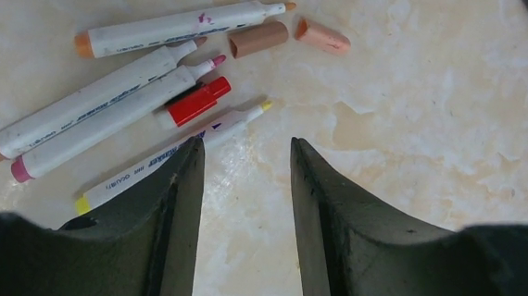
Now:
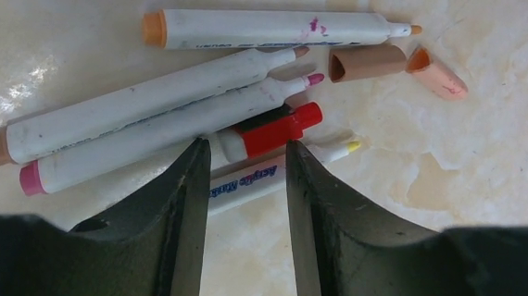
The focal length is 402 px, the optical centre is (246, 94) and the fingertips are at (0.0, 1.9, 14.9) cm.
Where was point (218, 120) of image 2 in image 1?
[148, 104]
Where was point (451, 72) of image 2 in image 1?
[335, 33]
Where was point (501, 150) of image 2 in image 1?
[408, 89]
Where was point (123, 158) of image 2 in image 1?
[85, 143]
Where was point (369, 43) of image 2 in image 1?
[254, 24]
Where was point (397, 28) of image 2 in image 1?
[272, 7]
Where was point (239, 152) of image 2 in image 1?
[170, 124]
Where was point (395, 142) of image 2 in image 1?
[306, 98]
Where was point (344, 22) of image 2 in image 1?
[226, 12]
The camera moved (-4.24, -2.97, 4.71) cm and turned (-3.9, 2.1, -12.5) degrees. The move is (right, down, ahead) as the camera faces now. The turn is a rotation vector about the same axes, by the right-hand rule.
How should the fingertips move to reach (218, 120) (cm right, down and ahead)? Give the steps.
Match in image 1: (148, 104)
Lens distortion: small
Corrected for the turn = (148, 104) rotated by (3.9, -2.1, 12.5) degrees = (135, 53)
Shift in x = 135 - 218 = -83 px
Pixels from centre = 135 - 246 = -111 px
Depth = (focal length · move right - pixels from centre · move ahead) / shift = (402 · (-4.24) - (-111) · 4.71) / (-83) = (-1704.48 - (-522.81)) / (-83) = -1181.67 / (-83) = 14.2 cm
Right of the camera = (x - centre x) · depth / focal length = (218 - 246) · 14.2 / 402 = -1.0 cm
Down from the camera = (y - centre y) · depth / focal length = (120 - 94) · 14.2 / 402 = 0.9 cm
From the fingertips = (right, down, depth) - fingertips = (-1.0, 0.9, 14.2) - (0.0, 1.9, 14.9) = (-1.0, -1.0, -0.7) cm
Between the fingers? maybe
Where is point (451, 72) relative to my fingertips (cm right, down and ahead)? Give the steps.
Match in image 1: (335, 33)
Lens distortion: small
Corrected for the turn = (335, 33) rotated by (3.9, -2.1, 12.5) degrees = (335, 25)
Shift in x = 335 - 451 = -116 px
Pixels from centre = 335 - 246 = 89 px
Depth = (focal length · move right - pixels from centre · move ahead) / shift = (402 · (-4.24) - 89 · 4.71) / (-116) = (-1704.48 - 419.19) / (-116) = -2123.67 / (-116) = 18.3 cm
Right of the camera = (x - centre x) · depth / focal length = (451 - 246) · 18.3 / 402 = 9.3 cm
Down from the camera = (y - centre y) · depth / focal length = (72 - 94) · 18.3 / 402 = -1.0 cm
From the fingertips = (right, down, depth) - fingertips = (9.3, -1.0, 18.3) - (0.0, 1.9, 14.9) = (9.3, -2.9, 3.4) cm
Between the fingers? no
